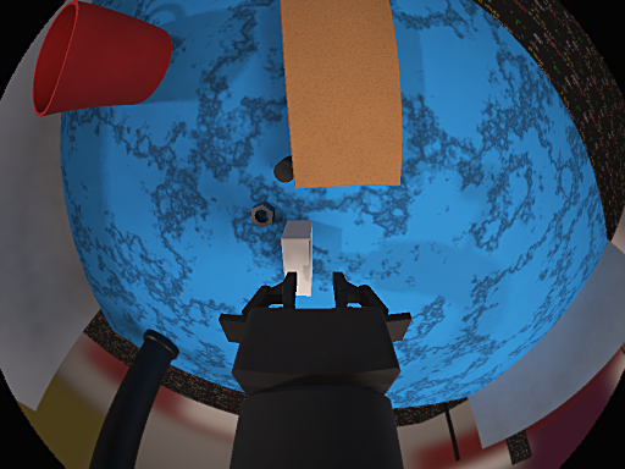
Compute the distance along the gripper's forward axis from the finger tips to the cap seen at (x=283, y=170).
1.8 cm
Relative to the hand, does the cap seen at (x=283, y=170) fall on the left or right?
[A] right [B] left
B
What translation of the gripper, in its own frame, lands the fingertips on the spot at (x=504, y=204)?
[A] right by 21.9 cm, down by 5.6 cm and forward by 3.9 cm [B] right by 21.9 cm, up by 5.6 cm and forward by 3.9 cm [C] left by 21.9 cm, down by 5.6 cm and forward by 3.9 cm [D] left by 21.9 cm, up by 5.6 cm and forward by 3.9 cm
B
To get the tool pointing straight at the box seen at (x=342, y=92), which way do I go and by how much?
[A] right by 1.5 cm and up by 12.7 cm [B] right by 1.5 cm and down by 12.7 cm
A
